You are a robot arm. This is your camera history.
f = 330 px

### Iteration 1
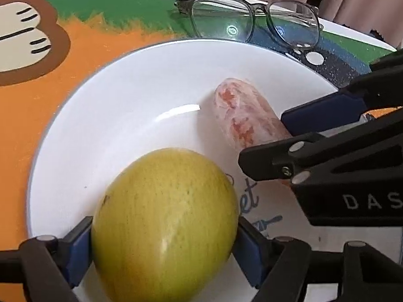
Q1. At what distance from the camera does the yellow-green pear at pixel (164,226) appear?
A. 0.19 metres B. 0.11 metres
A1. B. 0.11 metres

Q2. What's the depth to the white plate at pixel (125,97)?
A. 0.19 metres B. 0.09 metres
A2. A. 0.19 metres

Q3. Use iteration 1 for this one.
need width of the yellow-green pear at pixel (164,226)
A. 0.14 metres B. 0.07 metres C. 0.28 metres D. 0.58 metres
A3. B. 0.07 metres


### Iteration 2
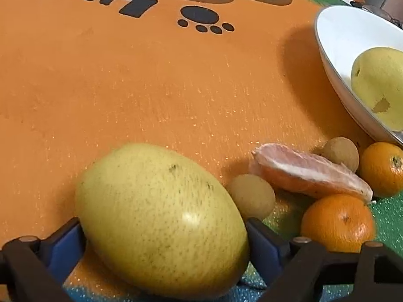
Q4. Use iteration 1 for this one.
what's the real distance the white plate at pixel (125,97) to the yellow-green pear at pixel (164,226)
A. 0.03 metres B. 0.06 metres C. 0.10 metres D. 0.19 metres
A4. C. 0.10 metres

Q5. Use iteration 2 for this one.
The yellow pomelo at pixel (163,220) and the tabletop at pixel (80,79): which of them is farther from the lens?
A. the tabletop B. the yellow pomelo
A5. A. the tabletop

